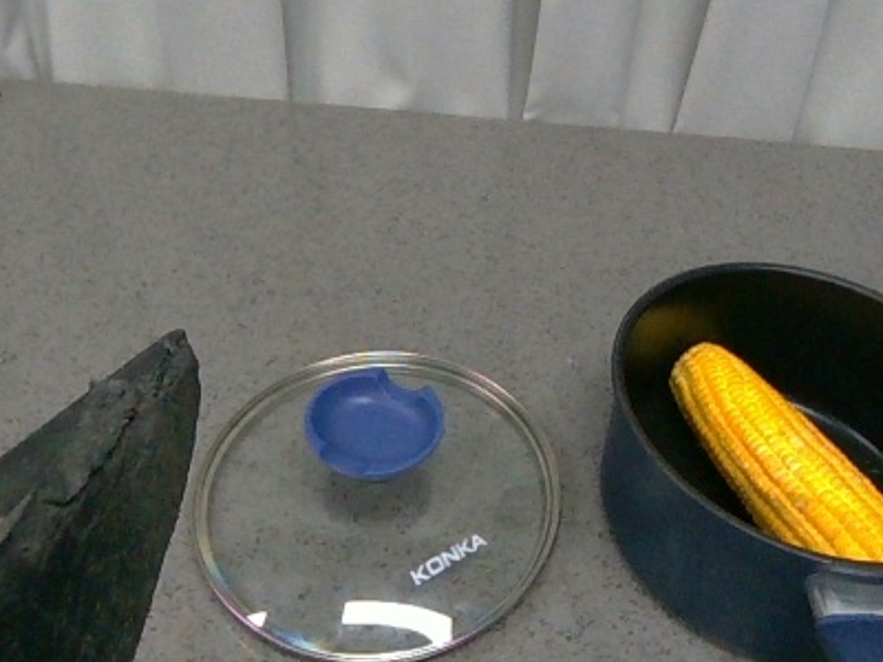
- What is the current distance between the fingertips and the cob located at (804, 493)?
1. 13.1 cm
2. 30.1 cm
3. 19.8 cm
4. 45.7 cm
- 2
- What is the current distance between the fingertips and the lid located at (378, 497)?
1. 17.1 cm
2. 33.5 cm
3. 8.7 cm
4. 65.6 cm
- 2
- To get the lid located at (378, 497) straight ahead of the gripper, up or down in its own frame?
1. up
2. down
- 2
